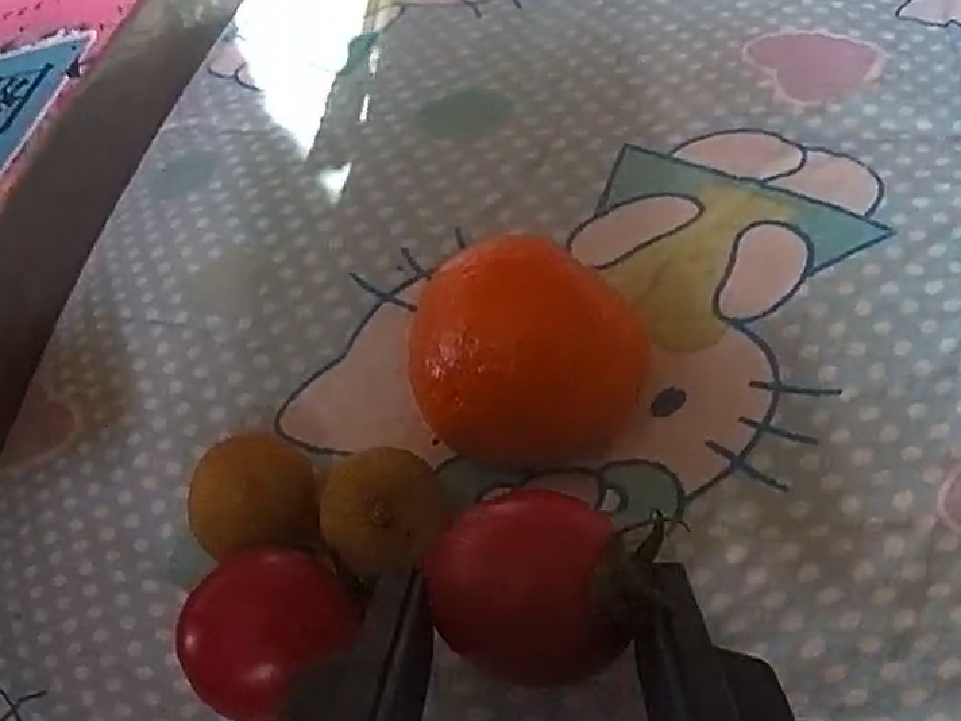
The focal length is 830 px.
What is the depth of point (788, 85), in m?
0.187
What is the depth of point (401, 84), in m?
0.212
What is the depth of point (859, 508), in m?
0.132
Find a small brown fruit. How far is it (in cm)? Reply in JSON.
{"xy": [250, 493], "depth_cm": 14.2}
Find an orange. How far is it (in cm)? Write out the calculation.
Location: (528, 359)
Endpoints: (429, 278), (613, 437)
Span in the image = √((613 − 429)² + (437 − 278)²) = 243 px
Real span ≈ 4.2 cm
Depth = focal length × real span ÷ span in the image = 830 × 4.2 ÷ 243 = 14.3 cm
